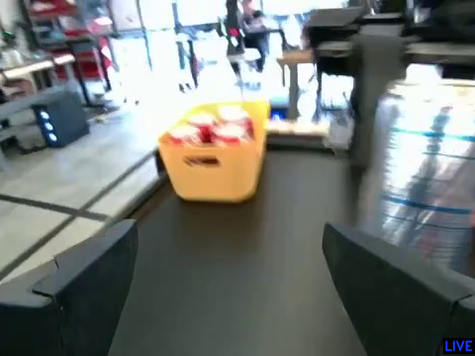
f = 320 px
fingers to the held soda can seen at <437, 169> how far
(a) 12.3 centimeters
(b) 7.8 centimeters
a
